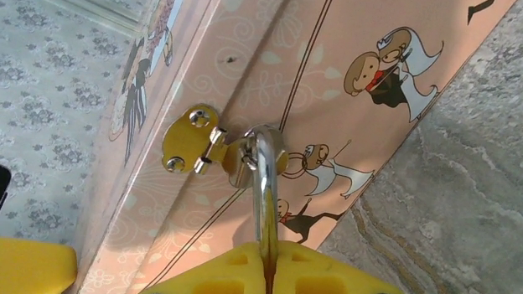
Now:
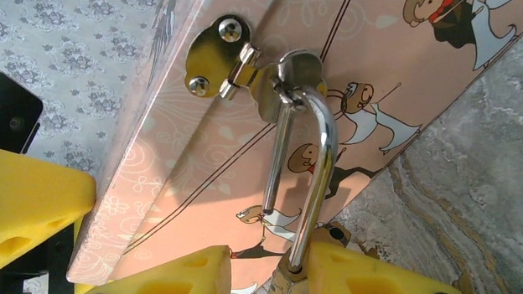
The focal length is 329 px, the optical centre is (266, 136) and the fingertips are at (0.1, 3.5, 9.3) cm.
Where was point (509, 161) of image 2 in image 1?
[446, 199]
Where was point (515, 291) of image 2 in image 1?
out of view
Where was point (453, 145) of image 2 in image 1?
[401, 187]
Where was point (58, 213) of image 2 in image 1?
[39, 291]
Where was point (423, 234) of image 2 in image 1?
[387, 269]
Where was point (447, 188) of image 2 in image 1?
[402, 225]
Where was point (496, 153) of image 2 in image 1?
[436, 193]
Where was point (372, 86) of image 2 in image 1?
[327, 145]
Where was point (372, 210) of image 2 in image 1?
[341, 250]
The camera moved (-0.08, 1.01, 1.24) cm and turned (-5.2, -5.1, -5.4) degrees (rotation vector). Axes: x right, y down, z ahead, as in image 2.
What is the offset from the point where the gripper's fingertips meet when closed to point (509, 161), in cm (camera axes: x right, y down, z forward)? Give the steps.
In image 1: (446, 199)
Lens distortion: small
With the camera's turn undone = (446, 199) rotated by (5.2, 5.1, 5.4) degrees = (477, 190)
Shift in x = 477 - 509 = -32 px
Pixels from centre = 477 - 266 = 211 px
Depth = (focal length * move right - pixels from centre * move ahead) / shift = (329 * (-0.08) - 211 * 1.24) / (-32) = (-26.32 - 261.64) / (-32) = -287.96 / (-32) = 9.0 cm
Right of the camera ~ 6.8 cm
Down from the camera ~ 0.7 cm
From the fingertips = (right, down, depth) - fingertips = (6.8, 0.7, 9.0) - (0.1, 3.5, 9.3) = (6.7, -2.8, -0.3) cm
If I closed now, would that point be between the fingertips? no
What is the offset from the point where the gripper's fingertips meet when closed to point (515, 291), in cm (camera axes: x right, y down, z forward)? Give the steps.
In image 1: out of view, so can't triangulate
Estimated depth ~ 7.7 cm
Right of the camera = (x - centre x) * depth / focal length = (515 - 266) * 7.7 / 329 = 5.8 cm
Down from the camera = (y - centre y) * depth / focal length = (291 - 136) * 7.7 / 329 = 3.6 cm
From the fingertips = (right, down, depth) - fingertips = (5.8, 3.6, 7.7) - (0.1, 3.5, 9.3) = (5.7, 0.1, -1.6) cm
If I closed now, would that point be between the fingertips? no
